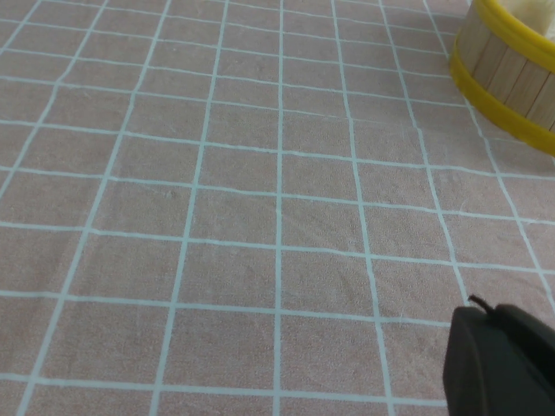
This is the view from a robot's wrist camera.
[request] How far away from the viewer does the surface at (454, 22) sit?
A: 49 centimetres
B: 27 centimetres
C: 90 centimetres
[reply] A: 49 centimetres
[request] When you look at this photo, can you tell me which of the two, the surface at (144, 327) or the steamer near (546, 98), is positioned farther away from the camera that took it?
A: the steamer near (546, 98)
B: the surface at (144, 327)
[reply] A: the steamer near (546, 98)
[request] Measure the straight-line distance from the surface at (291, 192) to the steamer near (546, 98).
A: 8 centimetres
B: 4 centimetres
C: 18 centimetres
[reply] C: 18 centimetres
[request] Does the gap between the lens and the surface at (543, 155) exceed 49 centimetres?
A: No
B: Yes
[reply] A: No
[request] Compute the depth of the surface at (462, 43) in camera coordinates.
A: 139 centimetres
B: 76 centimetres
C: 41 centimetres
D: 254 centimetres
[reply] C: 41 centimetres
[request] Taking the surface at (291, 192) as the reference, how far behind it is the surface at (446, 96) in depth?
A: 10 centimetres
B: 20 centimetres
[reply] A: 10 centimetres
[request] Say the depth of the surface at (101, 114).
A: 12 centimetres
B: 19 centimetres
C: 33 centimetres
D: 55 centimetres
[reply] C: 33 centimetres
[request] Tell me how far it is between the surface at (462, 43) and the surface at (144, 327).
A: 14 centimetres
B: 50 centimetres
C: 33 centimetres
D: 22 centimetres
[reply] C: 33 centimetres
